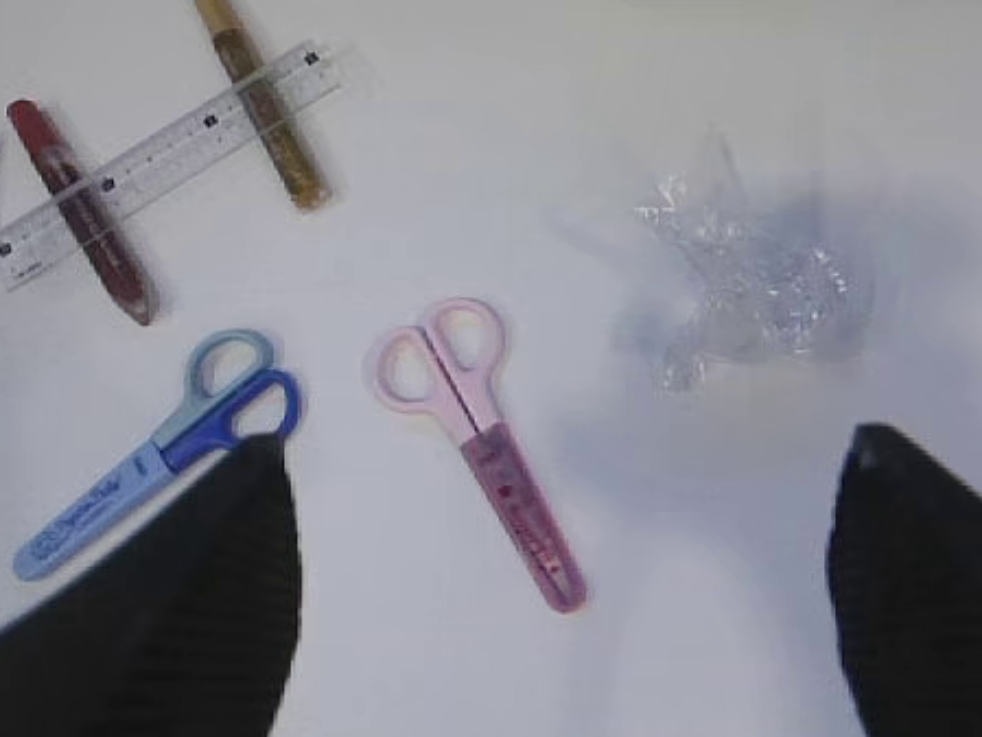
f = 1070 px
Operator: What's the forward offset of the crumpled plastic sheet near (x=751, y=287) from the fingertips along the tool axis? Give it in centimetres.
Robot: 25.1
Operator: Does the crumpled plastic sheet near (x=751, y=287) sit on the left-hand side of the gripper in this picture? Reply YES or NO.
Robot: NO
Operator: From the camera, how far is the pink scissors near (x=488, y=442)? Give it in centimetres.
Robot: 38.9
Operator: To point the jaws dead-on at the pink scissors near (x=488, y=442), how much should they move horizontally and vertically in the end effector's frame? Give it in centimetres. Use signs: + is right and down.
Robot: (-2.2, 15.7)
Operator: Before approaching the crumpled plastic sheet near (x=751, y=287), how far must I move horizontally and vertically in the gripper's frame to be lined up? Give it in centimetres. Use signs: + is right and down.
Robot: (7.5, 10.9)
